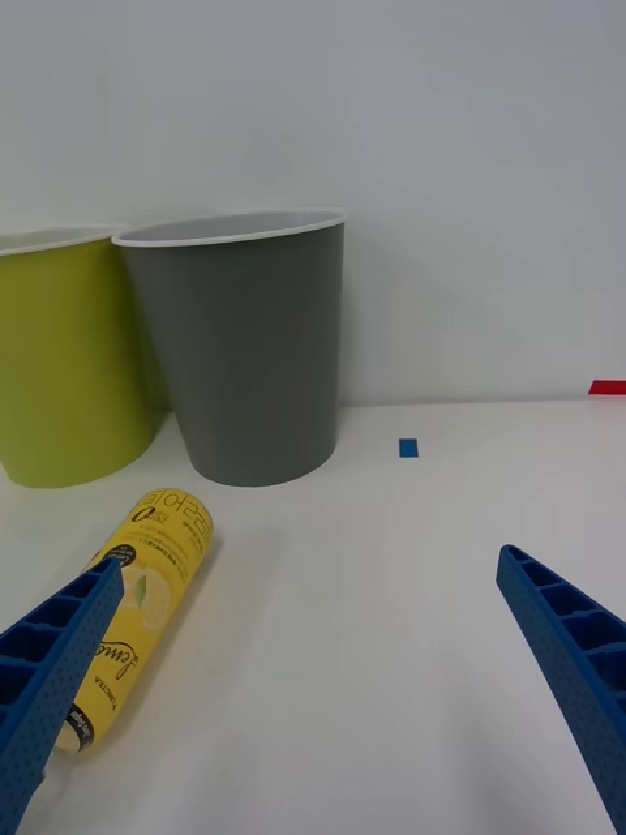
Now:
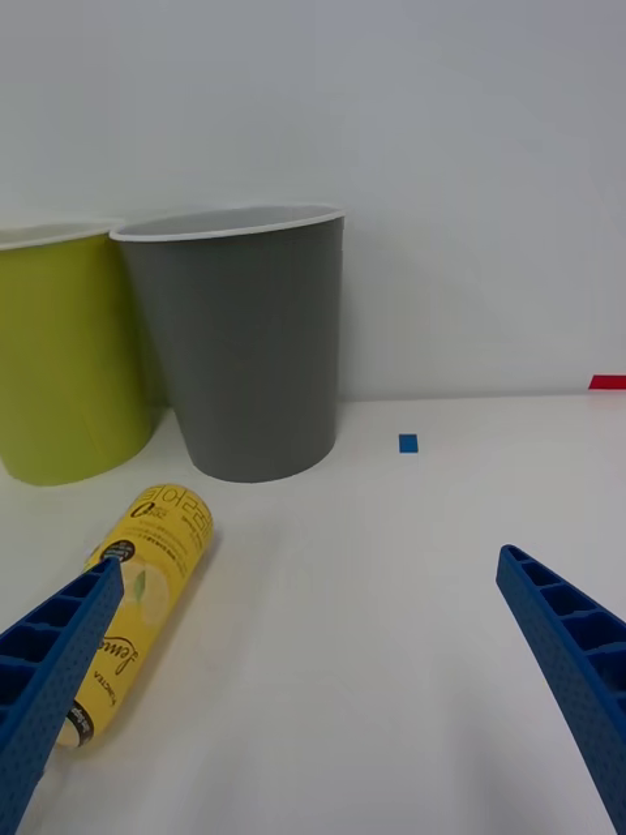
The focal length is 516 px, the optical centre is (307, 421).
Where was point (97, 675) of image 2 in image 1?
[97, 680]
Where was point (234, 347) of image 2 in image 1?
[235, 352]
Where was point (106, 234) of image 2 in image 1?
[108, 239]
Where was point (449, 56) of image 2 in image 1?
[449, 64]
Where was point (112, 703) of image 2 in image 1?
[113, 708]
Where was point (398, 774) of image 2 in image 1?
[399, 780]
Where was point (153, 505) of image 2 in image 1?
[154, 510]
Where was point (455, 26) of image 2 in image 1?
[456, 35]
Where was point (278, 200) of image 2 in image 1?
[279, 206]
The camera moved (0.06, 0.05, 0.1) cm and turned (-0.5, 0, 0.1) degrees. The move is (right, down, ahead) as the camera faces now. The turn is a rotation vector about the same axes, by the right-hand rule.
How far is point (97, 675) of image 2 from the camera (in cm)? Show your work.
Same point in image 1: (97, 680)
Lens distortion: small
Without the rotation = (97, 680) rotated by (0.5, 0, -0.1) degrees = (98, 675)
Shift in x = 98 − 97 = 1 px, too small to triangulate
Depth by eye ≈ 25.8 cm
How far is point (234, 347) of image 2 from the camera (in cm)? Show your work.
Same point in image 1: (235, 352)
Lens distortion: small
Without the rotation = (235, 352) rotated by (0.5, 0, -0.1) degrees = (235, 348)
Shift in x = 235 − 234 = 1 px, too small to triangulate
Depth by eye ≈ 41.1 cm
